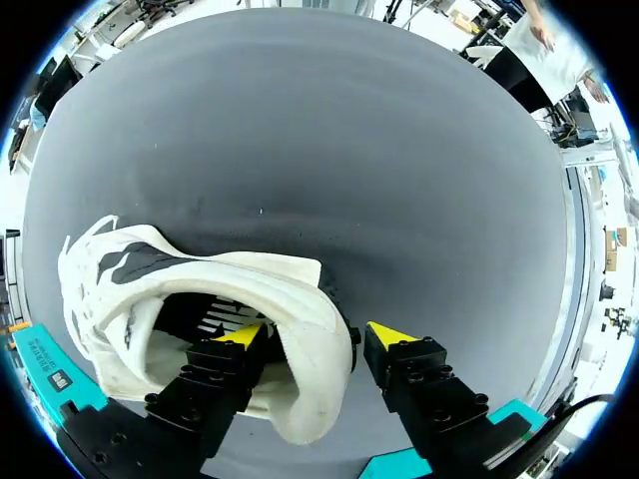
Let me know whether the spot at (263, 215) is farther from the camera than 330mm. no
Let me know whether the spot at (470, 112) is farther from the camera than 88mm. yes
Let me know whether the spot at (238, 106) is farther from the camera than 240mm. no
